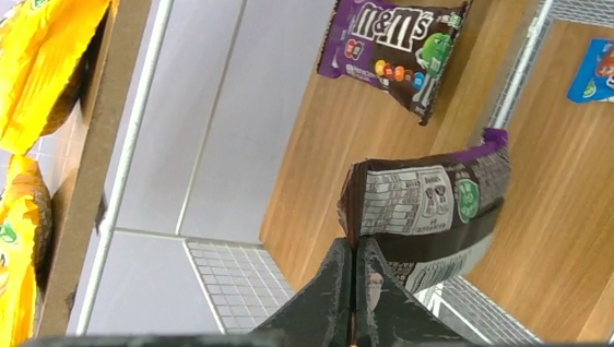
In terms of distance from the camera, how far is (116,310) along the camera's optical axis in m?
0.451

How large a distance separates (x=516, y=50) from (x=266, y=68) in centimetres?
32.7

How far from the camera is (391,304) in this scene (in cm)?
8.9

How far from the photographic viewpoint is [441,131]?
0.247 meters

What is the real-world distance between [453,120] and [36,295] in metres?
0.197

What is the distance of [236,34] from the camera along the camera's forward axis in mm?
486

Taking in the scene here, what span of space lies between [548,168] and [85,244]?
0.415 m

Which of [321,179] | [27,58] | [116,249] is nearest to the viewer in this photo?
[27,58]

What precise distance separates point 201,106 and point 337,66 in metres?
0.202

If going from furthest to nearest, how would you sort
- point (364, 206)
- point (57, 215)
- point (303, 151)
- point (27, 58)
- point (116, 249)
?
point (116, 249), point (303, 151), point (57, 215), point (27, 58), point (364, 206)

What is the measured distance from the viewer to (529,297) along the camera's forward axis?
1.418ft

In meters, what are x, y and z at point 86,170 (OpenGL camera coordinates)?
(-0.069, 0.001, -0.157)

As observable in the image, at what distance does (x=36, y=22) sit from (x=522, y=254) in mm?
434

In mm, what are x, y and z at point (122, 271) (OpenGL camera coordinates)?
(-168, -90, -452)

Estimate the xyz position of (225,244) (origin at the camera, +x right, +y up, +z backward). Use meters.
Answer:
(-0.067, -0.060, -0.403)

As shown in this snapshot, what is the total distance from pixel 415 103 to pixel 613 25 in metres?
0.286

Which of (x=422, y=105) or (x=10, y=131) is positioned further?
(x=422, y=105)

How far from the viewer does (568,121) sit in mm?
429

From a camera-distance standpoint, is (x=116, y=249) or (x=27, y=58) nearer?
(x=27, y=58)

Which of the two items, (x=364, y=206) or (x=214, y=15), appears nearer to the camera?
(x=364, y=206)

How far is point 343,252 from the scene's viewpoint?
127 millimetres

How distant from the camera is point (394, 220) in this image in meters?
0.142

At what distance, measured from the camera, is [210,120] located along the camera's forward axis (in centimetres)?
48.3
